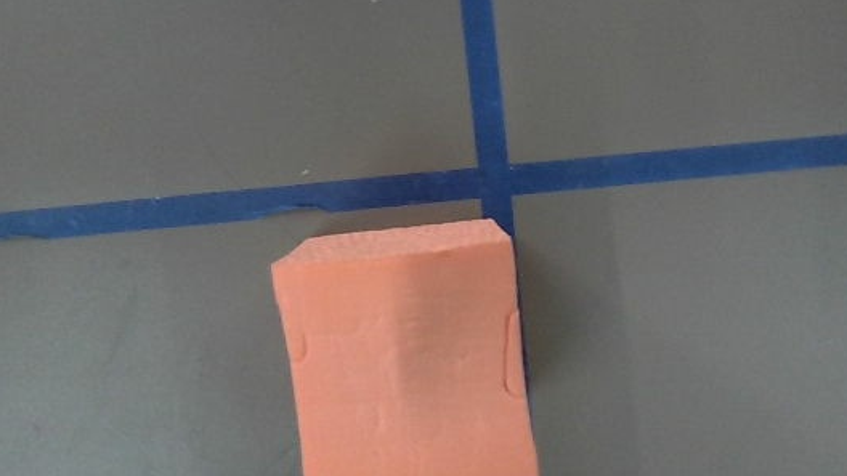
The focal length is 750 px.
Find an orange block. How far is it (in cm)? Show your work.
Position in the image: (398, 316)
Opposite edges: (292, 375), (520, 349)
Size in pixels = √((520 - 292)² + (375 - 349)²) = 229 px
Physical size ≈ 5.6 cm
Depth = focal length × physical size / size in pixels = 750 × 5.6 / 229 = 18.3 cm
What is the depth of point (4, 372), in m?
0.241
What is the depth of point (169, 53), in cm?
22.8
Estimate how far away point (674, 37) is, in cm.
22.8
